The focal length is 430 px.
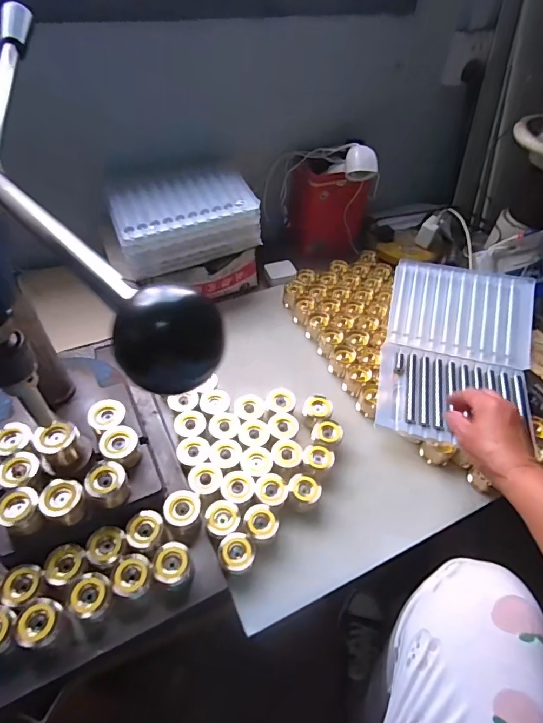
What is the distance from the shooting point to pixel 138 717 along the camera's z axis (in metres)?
0.665

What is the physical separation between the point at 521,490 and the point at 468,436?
0.080m

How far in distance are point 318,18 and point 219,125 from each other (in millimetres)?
226

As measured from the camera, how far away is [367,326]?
0.734 metres

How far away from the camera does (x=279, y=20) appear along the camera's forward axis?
0.679 meters

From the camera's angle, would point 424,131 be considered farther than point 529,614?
Yes

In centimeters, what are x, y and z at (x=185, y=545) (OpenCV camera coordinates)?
(-9.6, 20.6, 48.0)

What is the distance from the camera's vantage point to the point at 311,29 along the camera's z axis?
2.293ft

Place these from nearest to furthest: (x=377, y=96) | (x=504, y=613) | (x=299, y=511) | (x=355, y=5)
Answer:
(x=504, y=613), (x=299, y=511), (x=355, y=5), (x=377, y=96)

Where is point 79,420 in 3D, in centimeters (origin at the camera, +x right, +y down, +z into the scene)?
(-25.0, 7.6, 55.6)

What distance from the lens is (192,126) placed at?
2.425 ft

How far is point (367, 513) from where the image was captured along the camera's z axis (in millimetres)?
578

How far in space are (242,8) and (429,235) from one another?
1.677 feet

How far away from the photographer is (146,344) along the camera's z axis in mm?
131

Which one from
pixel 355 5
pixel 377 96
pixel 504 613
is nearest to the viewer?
pixel 504 613

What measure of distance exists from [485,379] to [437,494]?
0.191 m

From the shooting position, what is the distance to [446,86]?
80.7cm

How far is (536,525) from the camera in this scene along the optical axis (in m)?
0.388

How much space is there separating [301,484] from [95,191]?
0.568 meters

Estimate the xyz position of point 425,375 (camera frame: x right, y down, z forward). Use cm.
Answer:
(23.6, 2.1, 65.4)

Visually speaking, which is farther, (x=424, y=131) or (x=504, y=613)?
(x=424, y=131)

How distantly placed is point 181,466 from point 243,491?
92 millimetres

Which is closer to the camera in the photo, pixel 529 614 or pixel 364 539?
pixel 529 614
